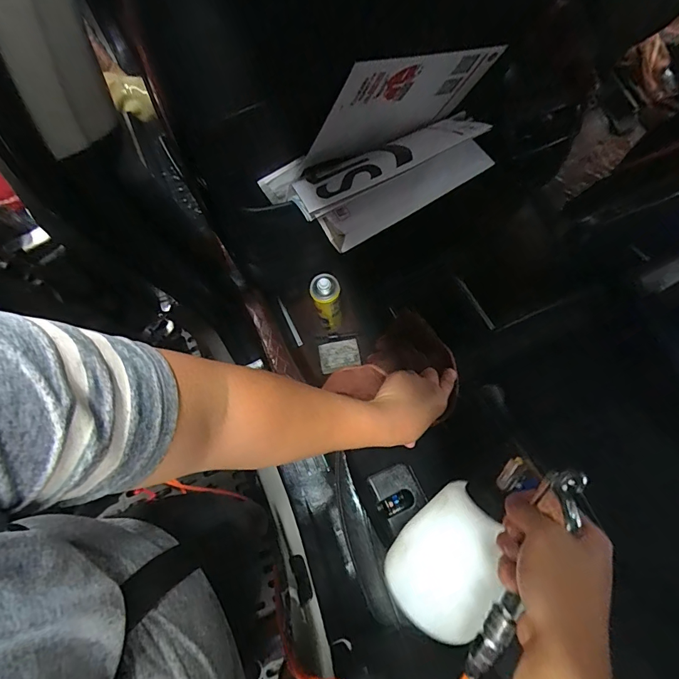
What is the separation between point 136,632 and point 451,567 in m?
0.282

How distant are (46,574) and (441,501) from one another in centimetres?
36.0

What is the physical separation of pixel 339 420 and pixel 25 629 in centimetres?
26.4

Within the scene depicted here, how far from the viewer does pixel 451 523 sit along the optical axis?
1.373 feet

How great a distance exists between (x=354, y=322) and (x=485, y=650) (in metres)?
0.763

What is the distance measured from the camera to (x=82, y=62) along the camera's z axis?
1.097 feet

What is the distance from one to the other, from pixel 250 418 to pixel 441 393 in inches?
11.41

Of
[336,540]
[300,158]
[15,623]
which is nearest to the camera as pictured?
[15,623]

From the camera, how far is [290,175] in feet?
1.884

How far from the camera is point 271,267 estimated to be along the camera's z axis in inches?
32.67

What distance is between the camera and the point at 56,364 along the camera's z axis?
0.207 meters

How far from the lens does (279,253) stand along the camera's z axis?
30.70 inches

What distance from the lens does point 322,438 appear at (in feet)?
1.262

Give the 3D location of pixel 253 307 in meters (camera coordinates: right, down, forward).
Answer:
(-0.212, -0.078, 1.000)

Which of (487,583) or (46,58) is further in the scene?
(487,583)

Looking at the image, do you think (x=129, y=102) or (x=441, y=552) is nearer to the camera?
(x=441, y=552)

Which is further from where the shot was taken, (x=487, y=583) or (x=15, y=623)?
(x=487, y=583)

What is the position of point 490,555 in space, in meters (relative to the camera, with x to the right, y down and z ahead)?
(0.146, 0.209, 0.393)

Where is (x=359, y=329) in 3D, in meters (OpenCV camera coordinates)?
(0.051, -0.025, 1.046)

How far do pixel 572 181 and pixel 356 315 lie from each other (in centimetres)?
78.6

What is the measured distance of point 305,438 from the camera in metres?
0.368

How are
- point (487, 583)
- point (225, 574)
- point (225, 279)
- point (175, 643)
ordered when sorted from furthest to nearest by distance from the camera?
point (225, 279)
point (225, 574)
point (487, 583)
point (175, 643)

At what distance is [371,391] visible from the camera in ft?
1.810
